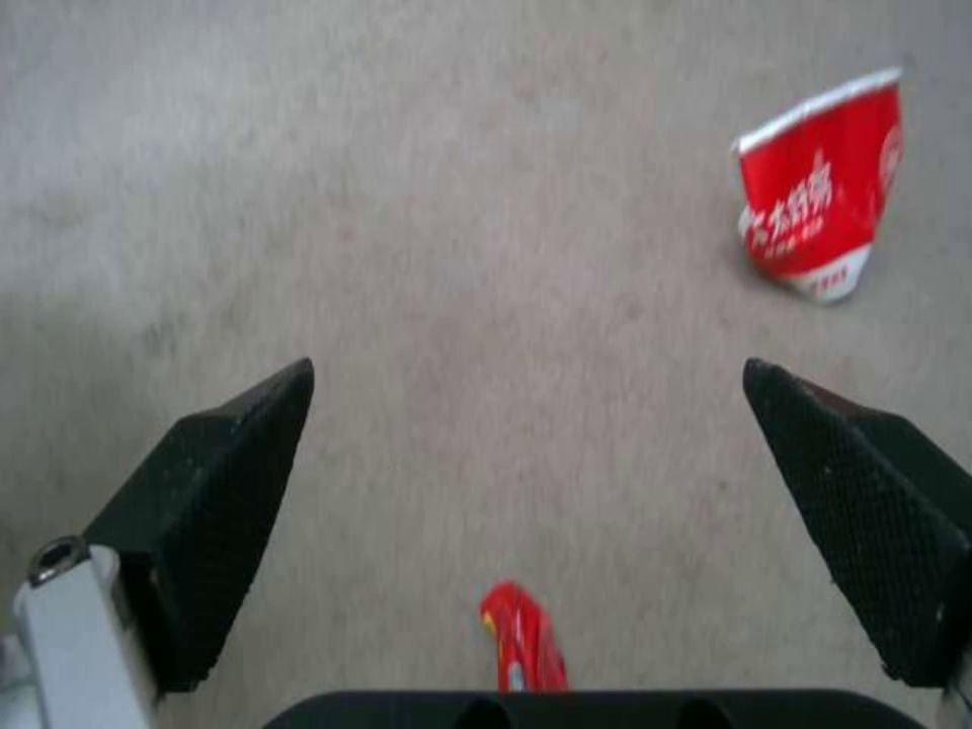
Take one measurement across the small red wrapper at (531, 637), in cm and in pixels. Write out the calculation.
Actual span ≈ 3.0 cm
Endpoints: (497, 646), (552, 632)
Apparent span = √((552 − 497)² + (646 − 632)²) = 57 px
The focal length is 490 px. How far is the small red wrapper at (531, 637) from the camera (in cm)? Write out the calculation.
Distance from the camera = focal length × actual span ÷ apparent span = 490 × 3.0 ÷ 57 = 25.8 cm
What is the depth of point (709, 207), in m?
0.40
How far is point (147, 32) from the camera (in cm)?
43.0
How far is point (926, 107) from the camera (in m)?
0.46
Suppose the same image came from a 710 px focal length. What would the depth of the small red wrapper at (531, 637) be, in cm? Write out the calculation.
Distance from the camera = focal length × actual span ÷ apparent span = 710 × 3.0 ÷ 57 = 37.4 cm
